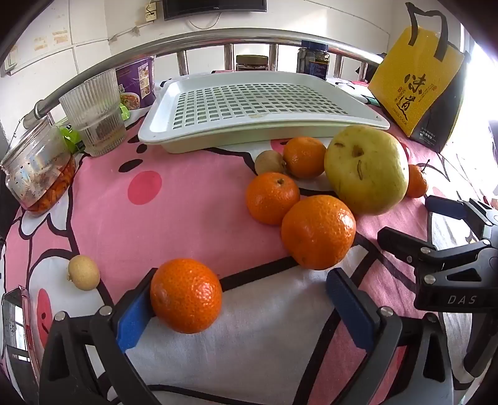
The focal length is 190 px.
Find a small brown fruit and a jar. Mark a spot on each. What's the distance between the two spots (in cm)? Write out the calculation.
Small brown fruit: pixel (268, 160), depth ~ 14.7 cm
Jar: pixel (313, 58), depth ~ 29.1 cm
Gap across the image ~ 32.2 cm
Depth gap = 29.1 - 14.7 = 14.4 cm
Straight-line distance = sqrt(gap across the image**2 + depth gap**2) = sqrt(32.2**2 + 14.4**2) = 35.3 cm
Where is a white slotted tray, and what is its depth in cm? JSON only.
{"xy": [201, 111], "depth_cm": 22.7}
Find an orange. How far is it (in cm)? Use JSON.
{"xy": [185, 290], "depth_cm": 7.7}
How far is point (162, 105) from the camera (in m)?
0.208
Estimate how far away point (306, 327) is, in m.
0.092
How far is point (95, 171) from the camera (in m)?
0.175
